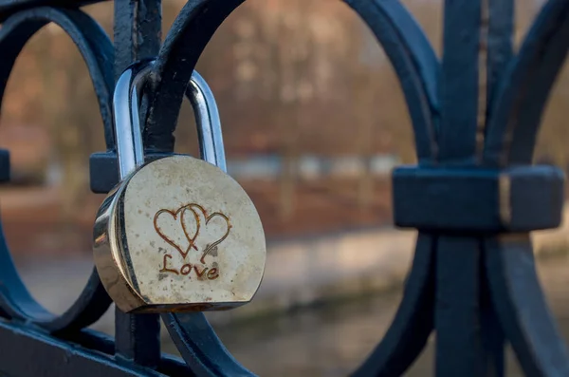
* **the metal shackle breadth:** 4.3 cm
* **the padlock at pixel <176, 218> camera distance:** 43.1 cm
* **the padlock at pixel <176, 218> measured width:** 5.7 cm
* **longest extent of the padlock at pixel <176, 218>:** 8.8 cm
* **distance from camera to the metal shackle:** 47.6 cm
